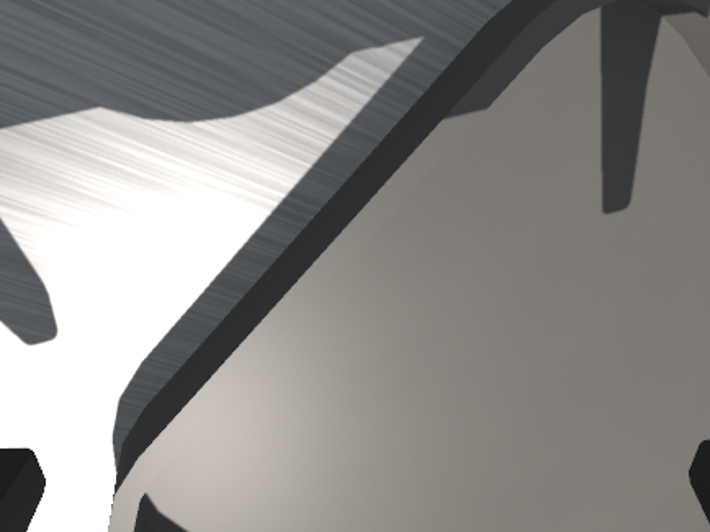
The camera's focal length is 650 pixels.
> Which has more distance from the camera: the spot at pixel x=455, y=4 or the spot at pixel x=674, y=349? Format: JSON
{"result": "spot at pixel x=674, y=349"}
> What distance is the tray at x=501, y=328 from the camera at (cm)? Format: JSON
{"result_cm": 13.0}
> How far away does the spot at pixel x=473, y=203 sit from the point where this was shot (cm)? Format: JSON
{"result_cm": 11.8}
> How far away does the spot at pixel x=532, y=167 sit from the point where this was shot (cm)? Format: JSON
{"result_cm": 11.8}
